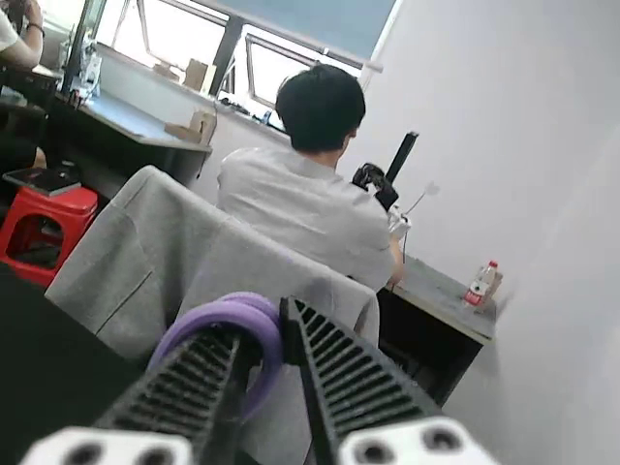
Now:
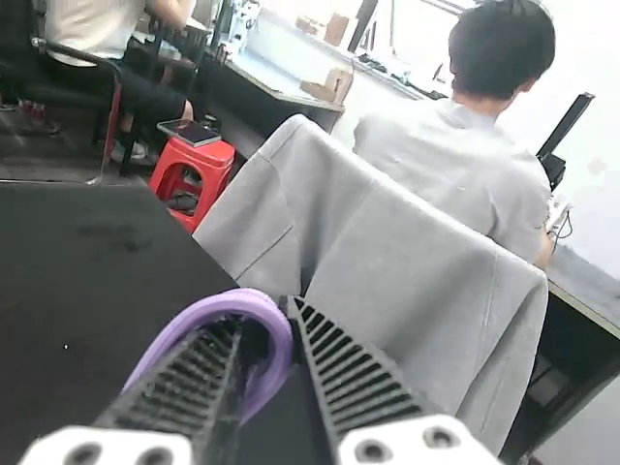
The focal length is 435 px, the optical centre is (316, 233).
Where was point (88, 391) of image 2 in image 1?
out of view
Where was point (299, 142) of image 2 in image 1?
[151, 192]
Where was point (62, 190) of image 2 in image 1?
out of view
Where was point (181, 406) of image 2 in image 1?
on the gripper
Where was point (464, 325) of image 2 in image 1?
hidden
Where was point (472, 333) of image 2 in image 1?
hidden
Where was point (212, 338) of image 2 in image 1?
on the gripper
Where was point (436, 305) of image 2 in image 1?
hidden
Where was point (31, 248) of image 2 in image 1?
out of view
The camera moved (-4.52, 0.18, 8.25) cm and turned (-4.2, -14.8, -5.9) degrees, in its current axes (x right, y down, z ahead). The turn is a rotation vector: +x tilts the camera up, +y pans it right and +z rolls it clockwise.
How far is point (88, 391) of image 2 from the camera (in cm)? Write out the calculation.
Same point in image 1: out of view, so can't triangulate
Estimated depth ~ 40.5 cm
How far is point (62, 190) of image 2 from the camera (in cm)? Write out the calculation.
Same point in image 1: out of view, so can't triangulate
Estimated depth ~ 61.4 cm
